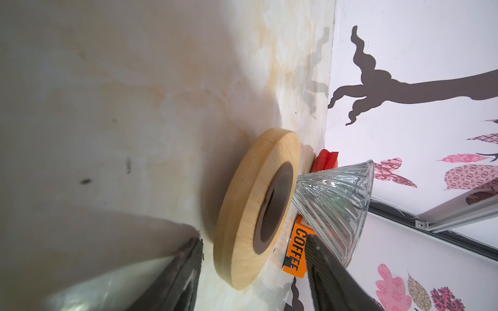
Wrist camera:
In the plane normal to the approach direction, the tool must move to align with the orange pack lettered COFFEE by 9.5 cm right and 27.9 cm down.
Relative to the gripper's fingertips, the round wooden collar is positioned 0.4 cm right, 2.7 cm up and 0.7 cm forward.
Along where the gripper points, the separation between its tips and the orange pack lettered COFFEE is 16.7 cm.
